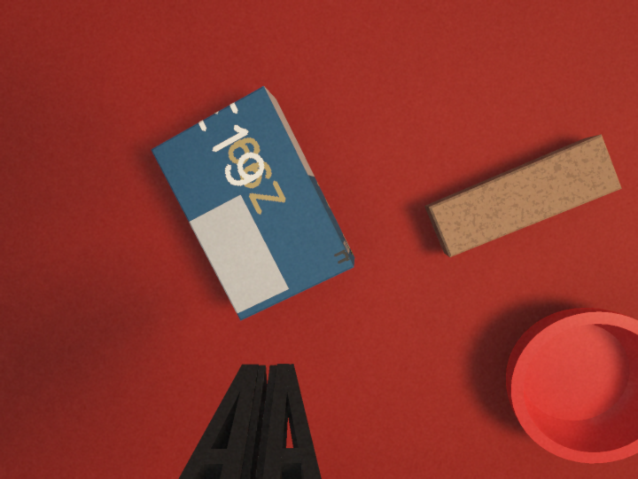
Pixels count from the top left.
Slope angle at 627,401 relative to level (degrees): 57
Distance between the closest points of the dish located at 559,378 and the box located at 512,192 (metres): 0.036
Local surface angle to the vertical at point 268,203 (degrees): 90
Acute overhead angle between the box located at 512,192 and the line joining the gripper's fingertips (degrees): 24
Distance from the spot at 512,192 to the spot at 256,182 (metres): 0.097
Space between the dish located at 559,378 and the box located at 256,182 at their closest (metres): 0.072
